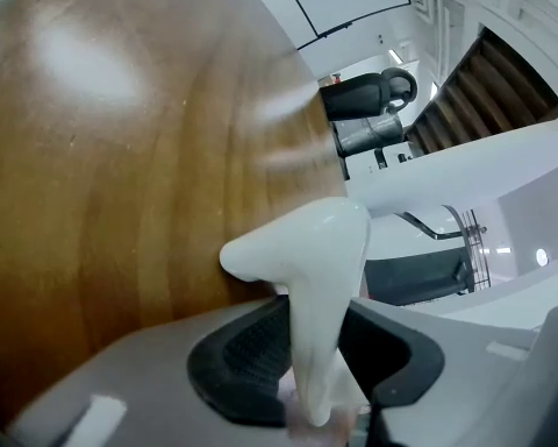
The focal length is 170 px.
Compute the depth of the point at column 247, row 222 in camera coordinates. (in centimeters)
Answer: 12.8 cm.
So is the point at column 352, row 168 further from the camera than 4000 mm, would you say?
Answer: No.
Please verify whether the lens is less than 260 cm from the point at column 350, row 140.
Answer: Yes.
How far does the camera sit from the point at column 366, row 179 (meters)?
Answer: 0.990 m.
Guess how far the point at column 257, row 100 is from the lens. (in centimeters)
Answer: 17.4 cm.
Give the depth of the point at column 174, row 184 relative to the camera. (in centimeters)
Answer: 8.9 cm.
